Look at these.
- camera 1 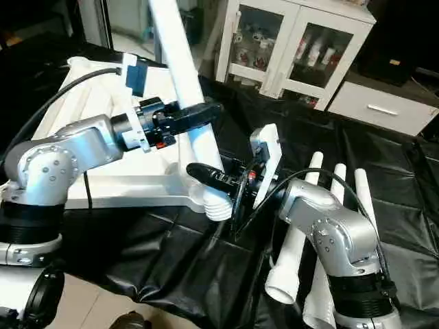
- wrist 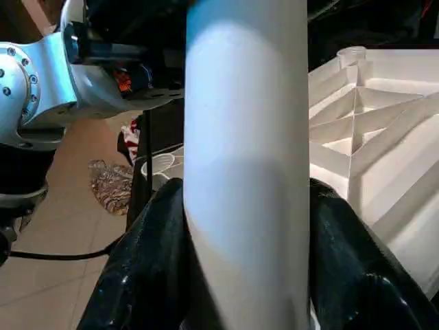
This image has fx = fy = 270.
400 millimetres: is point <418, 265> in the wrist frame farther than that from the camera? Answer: No
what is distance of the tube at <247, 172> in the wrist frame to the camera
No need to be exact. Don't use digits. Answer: Seventy-six millimetres
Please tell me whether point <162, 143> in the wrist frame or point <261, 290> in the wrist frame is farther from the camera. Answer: Point <162, 143> in the wrist frame
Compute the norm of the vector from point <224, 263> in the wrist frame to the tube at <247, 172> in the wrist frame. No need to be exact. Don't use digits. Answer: Twenty-six millimetres
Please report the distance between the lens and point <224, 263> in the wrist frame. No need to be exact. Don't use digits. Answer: Seventy-seven millimetres
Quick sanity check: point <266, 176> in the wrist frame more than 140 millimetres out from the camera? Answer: No
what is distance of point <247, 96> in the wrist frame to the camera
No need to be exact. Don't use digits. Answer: Seventy-eight millimetres
